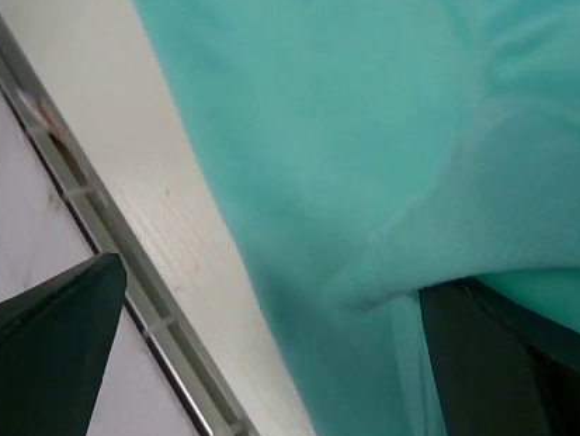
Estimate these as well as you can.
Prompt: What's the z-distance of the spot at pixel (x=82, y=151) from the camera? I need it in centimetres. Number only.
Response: 30.2

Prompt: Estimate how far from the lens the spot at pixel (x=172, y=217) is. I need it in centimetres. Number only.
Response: 25.9

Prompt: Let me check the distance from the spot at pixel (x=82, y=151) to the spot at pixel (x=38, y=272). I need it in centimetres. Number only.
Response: 9.4

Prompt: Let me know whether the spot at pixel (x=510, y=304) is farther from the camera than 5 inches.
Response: no

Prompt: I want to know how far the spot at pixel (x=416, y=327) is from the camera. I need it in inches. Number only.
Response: 7.0

